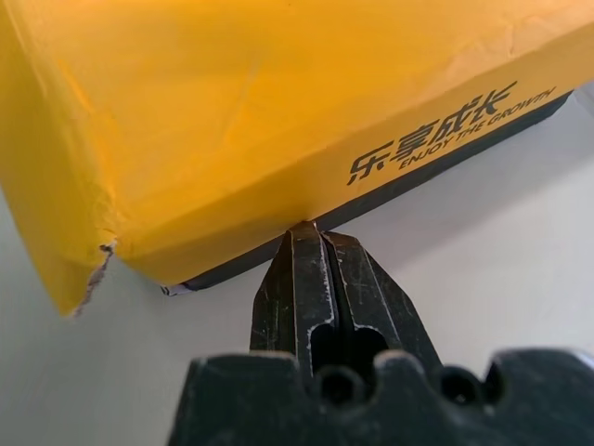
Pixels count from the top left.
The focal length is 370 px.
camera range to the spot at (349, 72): 8.0 centimetres.
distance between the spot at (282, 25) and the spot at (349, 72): 2.3 centimetres.
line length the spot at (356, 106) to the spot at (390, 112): 0.7 centimetres.
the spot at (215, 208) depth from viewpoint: 7.4 centimetres.
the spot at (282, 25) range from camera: 8.9 centimetres.
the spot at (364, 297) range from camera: 6.6 centimetres.
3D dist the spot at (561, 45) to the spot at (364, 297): 7.8 centimetres.
